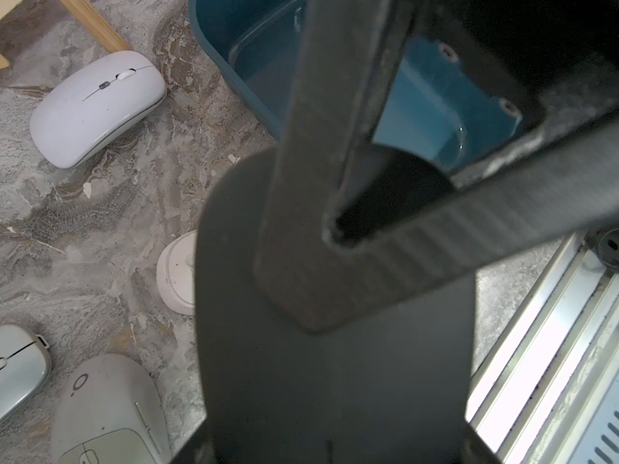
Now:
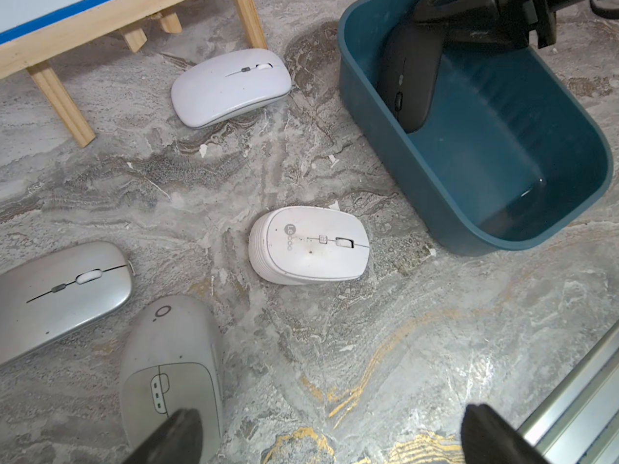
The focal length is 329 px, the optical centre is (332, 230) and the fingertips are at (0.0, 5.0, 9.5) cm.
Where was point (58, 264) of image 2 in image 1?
out of view
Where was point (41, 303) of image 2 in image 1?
out of view
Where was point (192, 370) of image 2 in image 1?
[117, 437]
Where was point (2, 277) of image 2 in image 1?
out of view
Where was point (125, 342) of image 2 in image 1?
[53, 421]
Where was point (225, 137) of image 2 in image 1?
[108, 168]
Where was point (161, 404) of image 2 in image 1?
out of view
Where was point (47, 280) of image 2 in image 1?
out of view
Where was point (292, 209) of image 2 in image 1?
[192, 235]
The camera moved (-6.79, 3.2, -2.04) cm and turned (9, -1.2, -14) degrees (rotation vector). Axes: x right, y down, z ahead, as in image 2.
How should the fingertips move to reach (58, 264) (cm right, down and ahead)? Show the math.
In image 1: out of view, so can't triangulate
Depth by eye ≈ 23.3 cm
Right of the camera = (x - centre x) × depth / focal length = (58 - 332) × 23.3 / 329 = -19.4 cm
Down from the camera = (y - centre y) × depth / focal length = (264 - 230) × 23.3 / 329 = 2.4 cm
Offset = (right, down, depth) - fingertips = (-19.4, 2.4, 23.3) - (0.0, 5.0, 9.5) = (-19.4, -2.6, 13.8) cm
Would the fingertips close on that exact spot? no
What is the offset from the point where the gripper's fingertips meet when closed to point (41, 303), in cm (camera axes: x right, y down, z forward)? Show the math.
In image 1: out of view, so can't triangulate
Depth by eye ≈ 22.4 cm
Right of the camera ≈ -19.9 cm
Down from the camera ≈ 4.7 cm
Offset = (right, down, depth) - fingertips = (-19.9, 4.7, 22.4) - (0.0, 5.0, 9.5) = (-19.9, -0.3, 12.9) cm
Would the fingertips close on that exact spot? no
